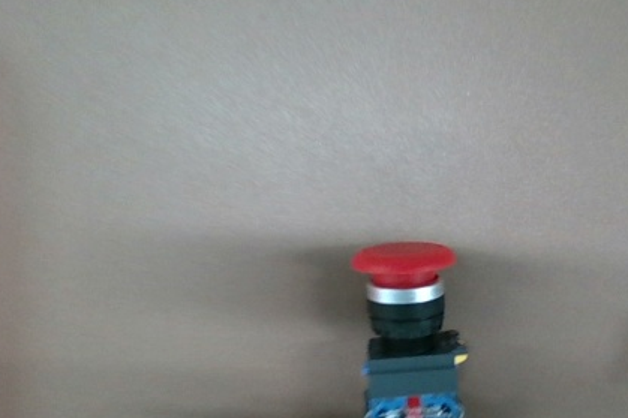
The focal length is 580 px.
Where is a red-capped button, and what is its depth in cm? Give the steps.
Pixel: (406, 264)
Edge pixels: (352, 265), (450, 265)
Span in the image = 450 - 352 = 98 px
True span ~ 3.5 cm
Depth = focal length * true span / span in the image = 580 * 3.5 / 98 = 20.7 cm
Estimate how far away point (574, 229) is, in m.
0.239
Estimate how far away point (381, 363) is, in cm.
21.3
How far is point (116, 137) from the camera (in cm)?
22.5
